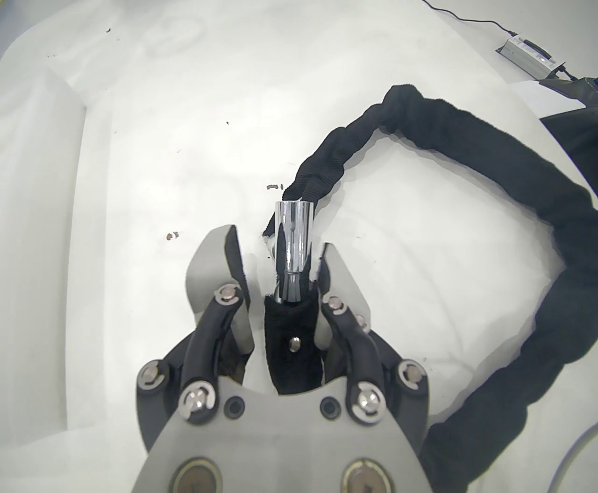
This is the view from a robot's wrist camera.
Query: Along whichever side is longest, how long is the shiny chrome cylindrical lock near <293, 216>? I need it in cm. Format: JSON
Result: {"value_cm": 5.0}
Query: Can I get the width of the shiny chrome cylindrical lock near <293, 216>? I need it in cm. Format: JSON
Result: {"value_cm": 1.9}
